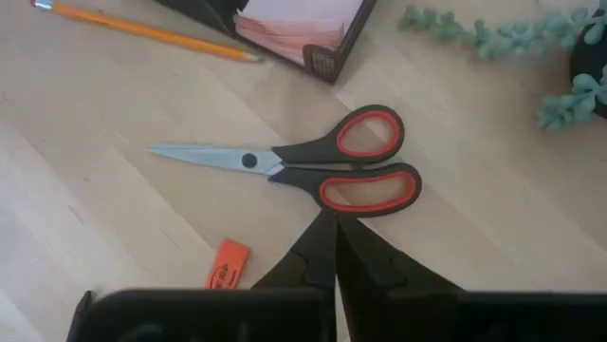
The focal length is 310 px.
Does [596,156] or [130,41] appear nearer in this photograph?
[596,156]

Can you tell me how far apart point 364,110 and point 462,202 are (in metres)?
0.092

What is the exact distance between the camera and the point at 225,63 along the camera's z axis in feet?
0.746

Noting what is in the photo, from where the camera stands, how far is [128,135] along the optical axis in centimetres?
23.2

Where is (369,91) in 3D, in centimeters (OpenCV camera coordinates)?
(4.7, -5.5, 21.7)

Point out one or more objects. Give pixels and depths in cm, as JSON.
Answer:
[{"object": "scissors", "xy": [313, 164], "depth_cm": 22.0}]

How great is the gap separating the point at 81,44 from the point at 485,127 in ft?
1.006

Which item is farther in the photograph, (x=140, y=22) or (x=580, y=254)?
(x=140, y=22)

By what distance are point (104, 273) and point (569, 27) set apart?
34.2 cm

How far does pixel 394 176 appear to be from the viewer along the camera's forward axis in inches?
8.16

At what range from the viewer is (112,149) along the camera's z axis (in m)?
0.233

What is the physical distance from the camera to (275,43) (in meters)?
0.212

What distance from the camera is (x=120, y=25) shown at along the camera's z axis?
230 millimetres

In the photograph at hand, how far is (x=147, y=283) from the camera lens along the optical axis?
0.227 m

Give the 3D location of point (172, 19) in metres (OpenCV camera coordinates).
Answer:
(-0.099, -0.114, 0.232)

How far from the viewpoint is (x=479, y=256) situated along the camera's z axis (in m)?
0.207

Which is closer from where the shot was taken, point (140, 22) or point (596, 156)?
point (596, 156)

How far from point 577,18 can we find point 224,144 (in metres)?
0.224
